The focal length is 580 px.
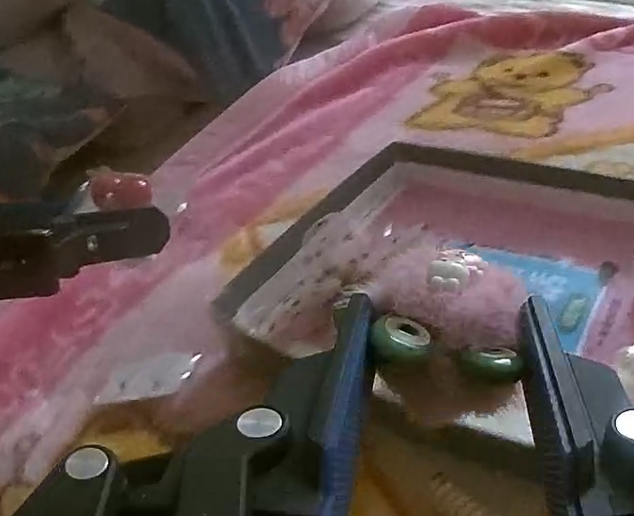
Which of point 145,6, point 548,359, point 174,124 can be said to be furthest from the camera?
point 174,124

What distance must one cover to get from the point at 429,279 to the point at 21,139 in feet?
1.84

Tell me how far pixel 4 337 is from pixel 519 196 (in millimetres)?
444

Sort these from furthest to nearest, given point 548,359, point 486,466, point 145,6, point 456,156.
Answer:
point 145,6 → point 456,156 → point 486,466 → point 548,359

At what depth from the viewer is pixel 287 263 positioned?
0.41 metres

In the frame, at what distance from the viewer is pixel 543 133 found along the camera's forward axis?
0.50 m

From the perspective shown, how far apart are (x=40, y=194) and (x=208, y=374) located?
36.8cm

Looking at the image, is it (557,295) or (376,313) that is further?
(557,295)

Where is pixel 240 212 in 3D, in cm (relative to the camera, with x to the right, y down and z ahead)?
(-7.0, -4.0, 52.8)

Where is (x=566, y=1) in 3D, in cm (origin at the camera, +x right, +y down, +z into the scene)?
(40.6, -42.5, 82.9)

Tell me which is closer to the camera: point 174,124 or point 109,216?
point 109,216

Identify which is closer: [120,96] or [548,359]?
[548,359]

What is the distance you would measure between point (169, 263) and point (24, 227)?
12.87 inches

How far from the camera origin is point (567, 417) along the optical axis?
7.9cm

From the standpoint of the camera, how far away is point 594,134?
1.573ft

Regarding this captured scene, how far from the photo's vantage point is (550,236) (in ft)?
1.28

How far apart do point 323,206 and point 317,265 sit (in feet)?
0.20

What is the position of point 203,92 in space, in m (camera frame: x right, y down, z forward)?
(-0.153, -0.208, 0.725)

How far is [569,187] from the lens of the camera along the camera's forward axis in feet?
1.29

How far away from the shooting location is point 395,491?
0.895ft

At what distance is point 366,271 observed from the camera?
36.7 cm

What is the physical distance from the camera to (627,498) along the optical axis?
0.07m

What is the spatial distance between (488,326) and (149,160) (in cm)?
64.2
